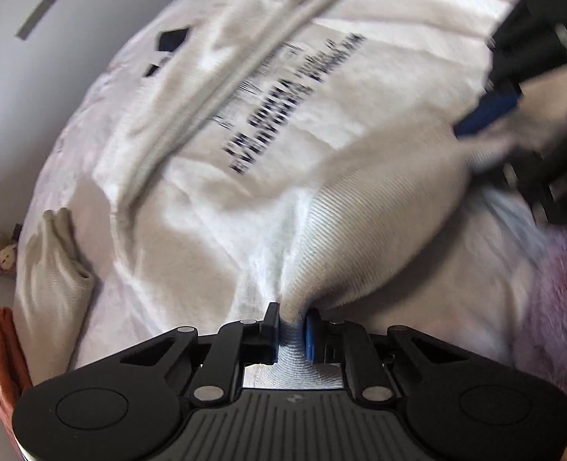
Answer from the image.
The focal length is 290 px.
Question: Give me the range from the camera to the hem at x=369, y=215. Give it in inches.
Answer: 5 inches.

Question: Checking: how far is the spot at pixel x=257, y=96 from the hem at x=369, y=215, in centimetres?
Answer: 23 centimetres.

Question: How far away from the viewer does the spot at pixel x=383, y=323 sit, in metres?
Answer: 0.18 metres.

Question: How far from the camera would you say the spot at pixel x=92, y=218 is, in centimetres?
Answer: 41 centimetres.

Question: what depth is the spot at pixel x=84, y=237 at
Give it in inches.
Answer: 16 inches.

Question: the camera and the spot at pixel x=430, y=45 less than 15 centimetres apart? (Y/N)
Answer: N.

